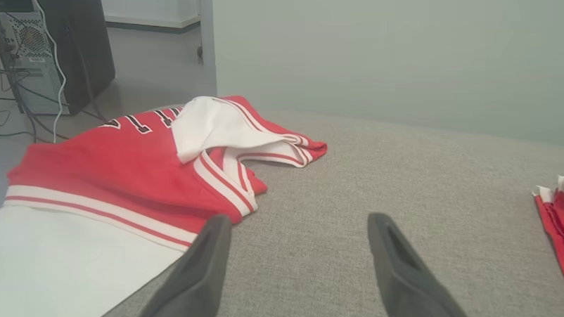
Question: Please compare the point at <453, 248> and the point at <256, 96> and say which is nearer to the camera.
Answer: The point at <453, 248>

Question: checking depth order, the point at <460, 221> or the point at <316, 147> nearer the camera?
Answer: The point at <460, 221>

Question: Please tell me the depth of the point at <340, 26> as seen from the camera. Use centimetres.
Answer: 68.8 centimetres

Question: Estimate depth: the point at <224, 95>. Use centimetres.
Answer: 82.1 centimetres

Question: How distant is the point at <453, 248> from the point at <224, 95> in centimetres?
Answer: 66.3 centimetres

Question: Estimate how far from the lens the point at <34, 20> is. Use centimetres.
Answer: 109.1 centimetres

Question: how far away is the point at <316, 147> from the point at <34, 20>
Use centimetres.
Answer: 114.6 centimetres

